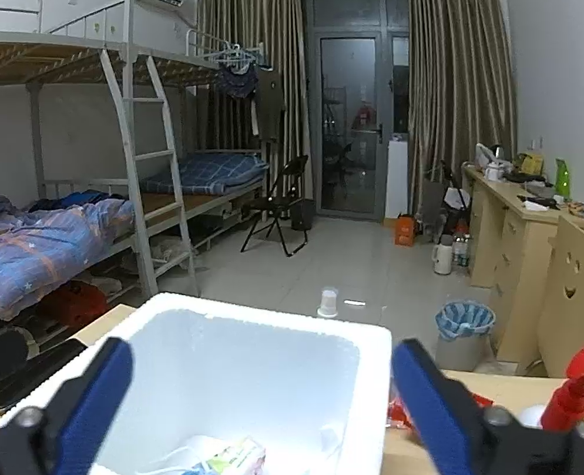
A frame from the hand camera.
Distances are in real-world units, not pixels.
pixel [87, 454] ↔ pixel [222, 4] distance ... 4.028 m
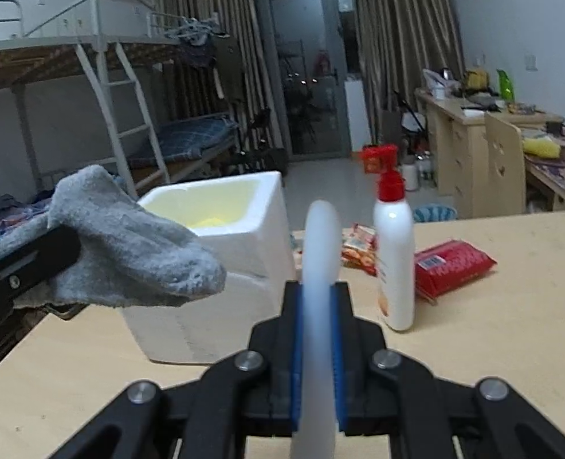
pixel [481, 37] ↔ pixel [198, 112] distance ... 2.921 m
